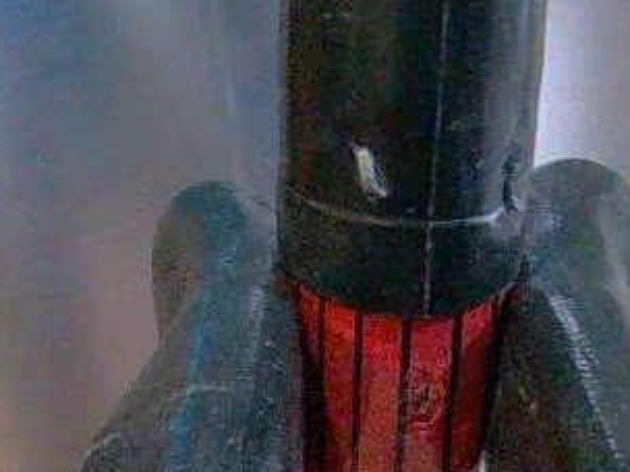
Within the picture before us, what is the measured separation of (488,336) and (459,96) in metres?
0.024

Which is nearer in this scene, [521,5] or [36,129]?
[521,5]

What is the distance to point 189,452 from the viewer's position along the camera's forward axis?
61 mm

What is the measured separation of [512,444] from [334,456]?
1.9cm

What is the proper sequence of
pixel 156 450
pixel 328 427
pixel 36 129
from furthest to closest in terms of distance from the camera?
1. pixel 36 129
2. pixel 328 427
3. pixel 156 450

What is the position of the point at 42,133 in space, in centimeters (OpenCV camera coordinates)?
(-9.5, -3.6, 29.3)

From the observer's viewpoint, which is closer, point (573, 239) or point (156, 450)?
point (156, 450)

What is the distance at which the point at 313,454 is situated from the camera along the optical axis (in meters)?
0.086

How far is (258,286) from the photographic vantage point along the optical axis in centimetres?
7.9

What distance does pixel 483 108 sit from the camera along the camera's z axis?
66mm

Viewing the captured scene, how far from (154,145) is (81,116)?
0.029m

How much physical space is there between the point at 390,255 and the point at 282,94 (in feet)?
0.056

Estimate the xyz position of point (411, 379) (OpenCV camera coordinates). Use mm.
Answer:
(9, 13, 76)

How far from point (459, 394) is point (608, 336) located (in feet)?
0.050

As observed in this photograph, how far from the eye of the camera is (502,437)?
0.258 ft

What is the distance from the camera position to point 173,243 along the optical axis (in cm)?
9.9

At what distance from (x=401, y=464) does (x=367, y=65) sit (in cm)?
4.0

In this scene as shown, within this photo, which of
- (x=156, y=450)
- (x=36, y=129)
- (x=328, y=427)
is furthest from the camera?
(x=36, y=129)

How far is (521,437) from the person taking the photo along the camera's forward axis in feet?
0.234

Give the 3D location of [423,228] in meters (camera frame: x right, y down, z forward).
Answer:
(0.009, -0.001, 0.069)

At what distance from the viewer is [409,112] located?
65 millimetres

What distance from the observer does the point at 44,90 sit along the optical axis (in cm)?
28.5
